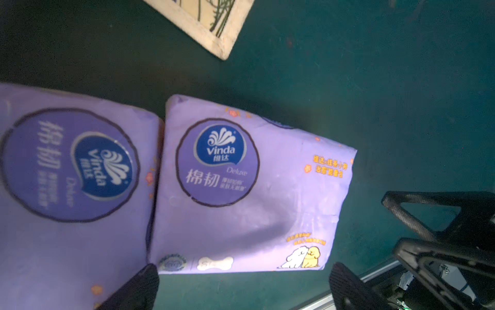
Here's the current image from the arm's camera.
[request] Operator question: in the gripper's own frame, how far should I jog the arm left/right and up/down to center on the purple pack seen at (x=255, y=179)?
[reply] right by 6mm and up by 34mm
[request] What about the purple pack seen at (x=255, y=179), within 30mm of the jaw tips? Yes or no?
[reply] no
